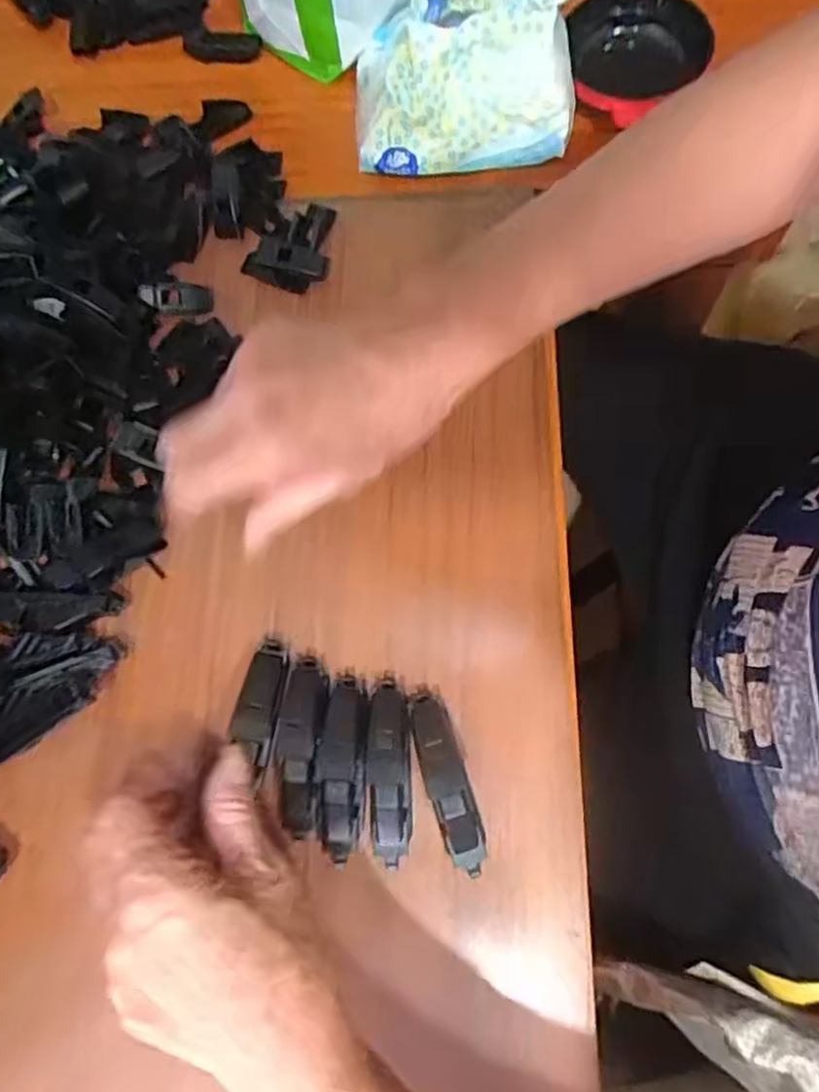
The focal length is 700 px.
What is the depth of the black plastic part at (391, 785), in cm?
32.9
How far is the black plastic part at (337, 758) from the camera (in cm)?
33.0
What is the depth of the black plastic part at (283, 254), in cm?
41.7
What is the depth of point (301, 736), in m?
0.32
